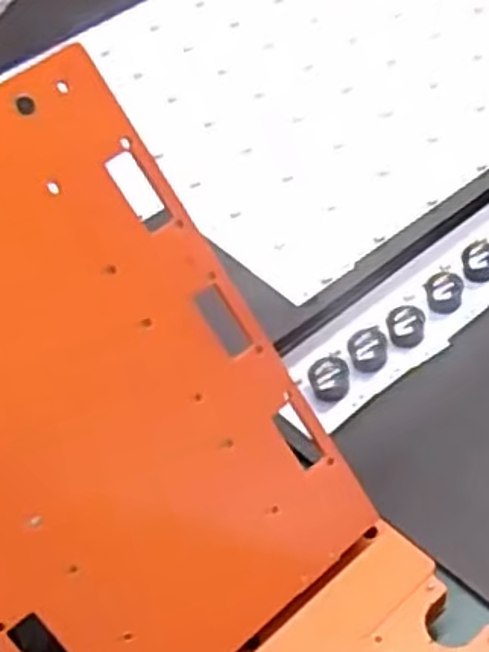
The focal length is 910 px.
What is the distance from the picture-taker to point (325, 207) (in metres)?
0.601

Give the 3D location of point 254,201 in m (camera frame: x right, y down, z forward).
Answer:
(0.007, -0.081, 0.616)

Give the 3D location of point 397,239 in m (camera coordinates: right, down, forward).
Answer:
(0.096, -0.053, 0.573)

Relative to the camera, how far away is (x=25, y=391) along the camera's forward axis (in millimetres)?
347

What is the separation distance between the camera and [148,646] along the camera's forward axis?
35.6 cm

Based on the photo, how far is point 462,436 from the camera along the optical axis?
1.535 feet

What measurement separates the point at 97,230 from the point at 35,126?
0.042 meters

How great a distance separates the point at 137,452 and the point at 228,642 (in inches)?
3.58

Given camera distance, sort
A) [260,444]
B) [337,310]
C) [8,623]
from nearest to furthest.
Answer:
[8,623] < [260,444] < [337,310]

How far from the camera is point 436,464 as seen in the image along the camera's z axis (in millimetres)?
459

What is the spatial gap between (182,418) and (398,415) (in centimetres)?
16.1

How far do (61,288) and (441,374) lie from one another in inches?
9.30

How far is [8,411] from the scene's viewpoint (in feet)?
1.129

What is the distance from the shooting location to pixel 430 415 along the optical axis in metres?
0.482

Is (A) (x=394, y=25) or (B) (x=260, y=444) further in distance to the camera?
(A) (x=394, y=25)

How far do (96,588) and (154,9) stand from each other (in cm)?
55.5

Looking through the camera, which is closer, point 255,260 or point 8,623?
point 8,623

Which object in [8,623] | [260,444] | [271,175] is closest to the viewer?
[8,623]

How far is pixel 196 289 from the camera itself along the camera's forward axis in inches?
14.75

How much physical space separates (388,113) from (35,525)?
1.390 feet

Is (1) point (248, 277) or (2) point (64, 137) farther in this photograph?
(1) point (248, 277)

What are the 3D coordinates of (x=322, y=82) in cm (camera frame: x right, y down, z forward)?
(5.9, -17.8, 69.9)

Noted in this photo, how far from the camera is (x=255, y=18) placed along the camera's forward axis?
0.768m
